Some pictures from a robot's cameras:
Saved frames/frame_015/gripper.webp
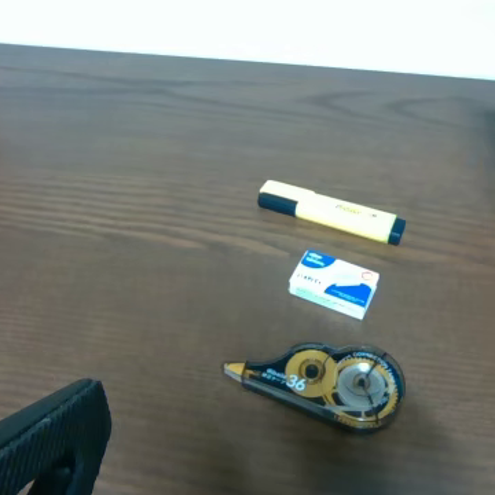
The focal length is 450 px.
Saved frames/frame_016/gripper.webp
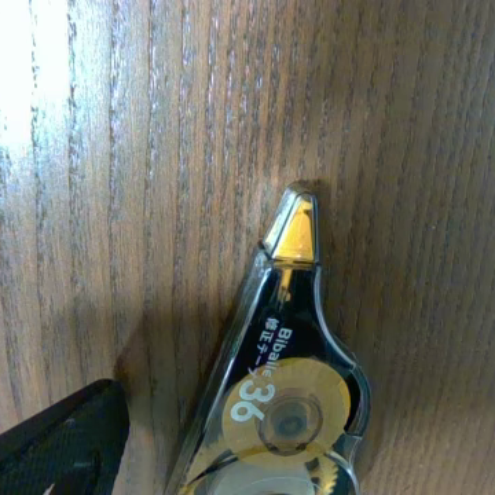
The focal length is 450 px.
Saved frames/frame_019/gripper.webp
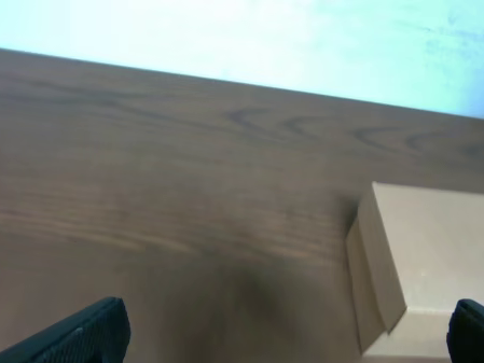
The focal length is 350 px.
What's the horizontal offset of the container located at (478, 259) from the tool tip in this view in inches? right: 6.3
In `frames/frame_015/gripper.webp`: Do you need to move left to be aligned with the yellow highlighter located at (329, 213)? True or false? False.
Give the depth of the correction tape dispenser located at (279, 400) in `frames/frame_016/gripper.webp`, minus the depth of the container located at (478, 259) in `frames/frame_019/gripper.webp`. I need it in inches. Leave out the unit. -7.7
